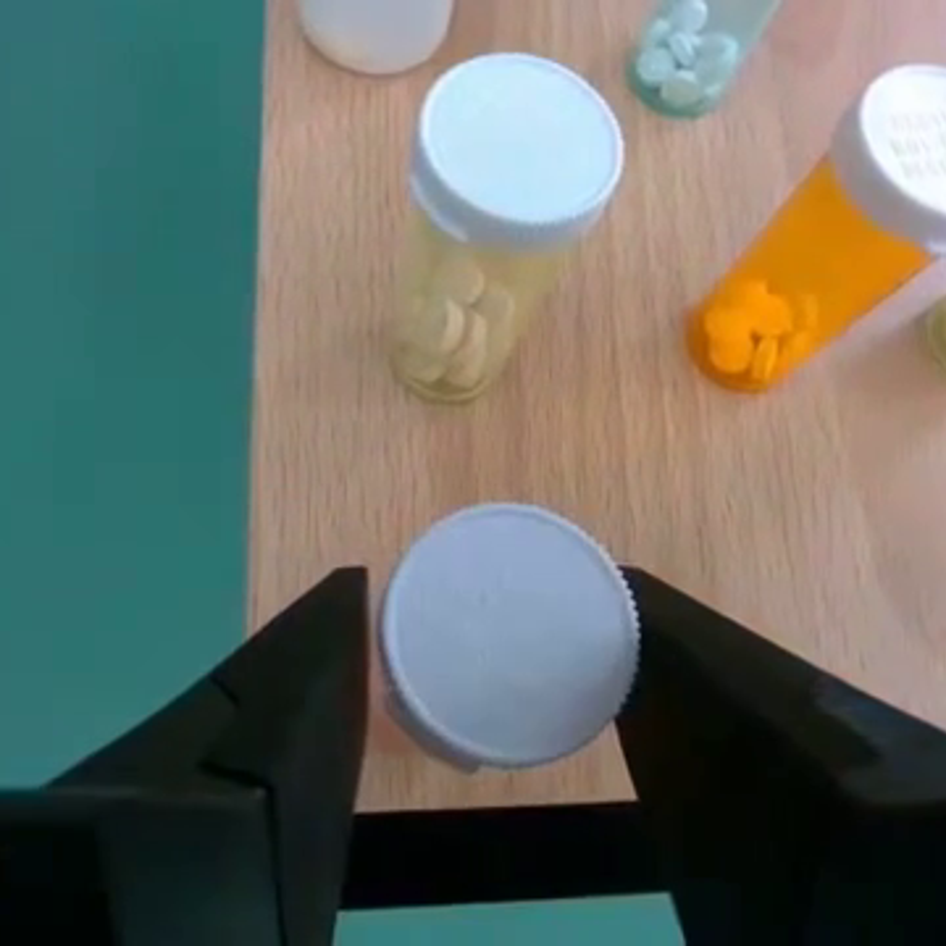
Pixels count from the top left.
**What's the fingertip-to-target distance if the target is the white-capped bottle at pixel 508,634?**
Around 2.2cm, I'd say.

